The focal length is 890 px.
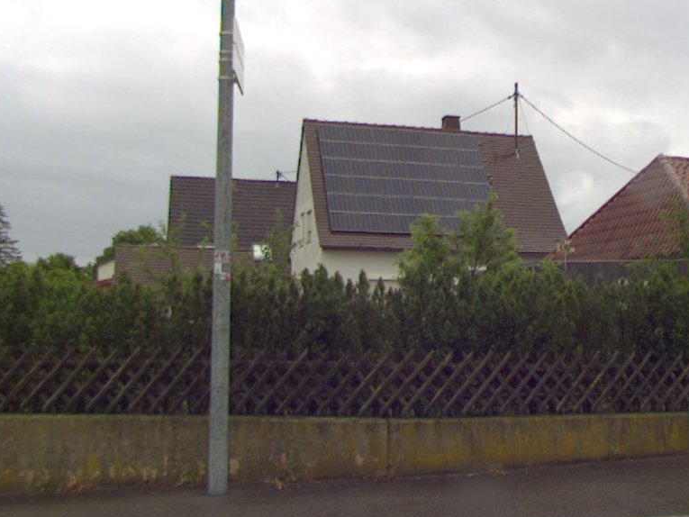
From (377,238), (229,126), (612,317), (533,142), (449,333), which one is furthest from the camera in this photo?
(533,142)

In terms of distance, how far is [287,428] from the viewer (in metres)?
7.76

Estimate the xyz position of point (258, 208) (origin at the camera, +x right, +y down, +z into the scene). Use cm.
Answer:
(-499, -284, 5315)

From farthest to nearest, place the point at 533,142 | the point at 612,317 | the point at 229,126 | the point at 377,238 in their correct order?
the point at 533,142 → the point at 377,238 → the point at 612,317 → the point at 229,126

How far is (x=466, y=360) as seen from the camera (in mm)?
7973

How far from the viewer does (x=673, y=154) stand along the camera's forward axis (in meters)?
21.9

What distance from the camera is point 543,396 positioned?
849cm

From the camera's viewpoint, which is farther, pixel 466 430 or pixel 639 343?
pixel 639 343

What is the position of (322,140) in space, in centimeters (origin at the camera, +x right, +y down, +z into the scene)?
(-74, -421, 3327)

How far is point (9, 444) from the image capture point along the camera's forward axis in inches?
311

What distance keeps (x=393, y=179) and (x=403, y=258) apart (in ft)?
65.6

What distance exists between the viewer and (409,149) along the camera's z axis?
33.8 m

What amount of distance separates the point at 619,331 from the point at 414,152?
82.0 ft

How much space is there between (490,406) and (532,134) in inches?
1155

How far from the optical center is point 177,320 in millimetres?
8117

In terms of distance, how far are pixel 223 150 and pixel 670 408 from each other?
493 cm

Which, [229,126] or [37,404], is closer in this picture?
[229,126]

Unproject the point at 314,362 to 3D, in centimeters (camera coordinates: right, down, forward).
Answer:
(-25, 88, 788)

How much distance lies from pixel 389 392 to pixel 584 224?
1751 cm

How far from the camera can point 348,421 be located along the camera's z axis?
7.72m

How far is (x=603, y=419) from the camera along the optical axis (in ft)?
26.9

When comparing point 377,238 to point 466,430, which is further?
point 377,238

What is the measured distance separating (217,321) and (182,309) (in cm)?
99
